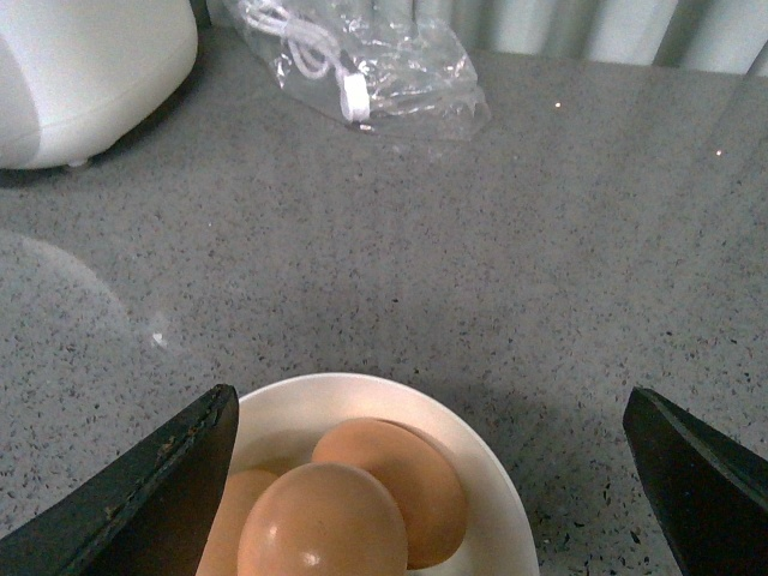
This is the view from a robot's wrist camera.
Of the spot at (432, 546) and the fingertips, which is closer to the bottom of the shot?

The spot at (432, 546)

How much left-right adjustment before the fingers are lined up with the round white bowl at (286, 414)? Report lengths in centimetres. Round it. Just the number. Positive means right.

-4

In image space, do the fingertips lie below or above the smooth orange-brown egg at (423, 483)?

Above

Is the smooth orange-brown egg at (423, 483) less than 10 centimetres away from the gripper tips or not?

Yes

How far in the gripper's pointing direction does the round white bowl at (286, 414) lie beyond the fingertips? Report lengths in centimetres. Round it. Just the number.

5

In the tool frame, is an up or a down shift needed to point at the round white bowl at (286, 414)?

down

